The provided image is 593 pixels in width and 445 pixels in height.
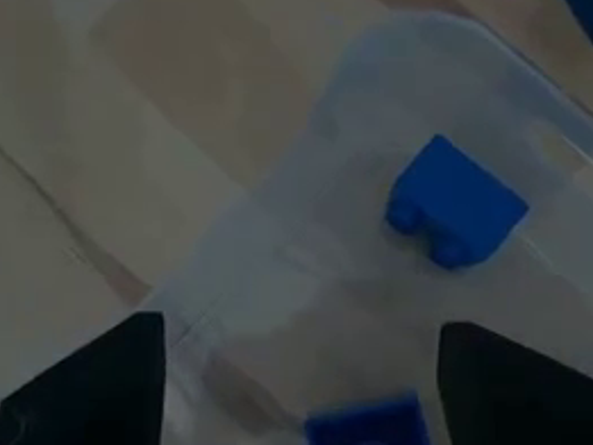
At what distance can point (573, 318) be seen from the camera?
0.231 metres

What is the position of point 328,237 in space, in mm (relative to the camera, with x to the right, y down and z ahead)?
(9, 5, 238)

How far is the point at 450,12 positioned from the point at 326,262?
0.091 meters

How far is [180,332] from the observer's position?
238 mm

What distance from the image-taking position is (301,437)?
0.762 feet

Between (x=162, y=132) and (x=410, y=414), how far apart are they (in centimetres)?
11.9

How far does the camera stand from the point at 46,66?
251 millimetres

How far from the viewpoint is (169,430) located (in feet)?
0.771

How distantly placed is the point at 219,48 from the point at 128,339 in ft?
0.561

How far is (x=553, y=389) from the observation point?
82 millimetres

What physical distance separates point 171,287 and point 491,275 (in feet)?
0.332

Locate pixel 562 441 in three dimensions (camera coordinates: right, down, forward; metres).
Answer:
(0.026, 0.022, 0.076)

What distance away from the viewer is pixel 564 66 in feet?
0.785

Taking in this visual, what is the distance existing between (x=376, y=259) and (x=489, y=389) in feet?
0.480

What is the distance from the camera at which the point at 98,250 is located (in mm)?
243

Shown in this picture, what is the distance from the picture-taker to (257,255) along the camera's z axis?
9.41 inches

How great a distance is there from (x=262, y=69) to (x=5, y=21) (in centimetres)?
9.4

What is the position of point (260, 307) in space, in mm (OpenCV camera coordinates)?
(-12, 27, 237)
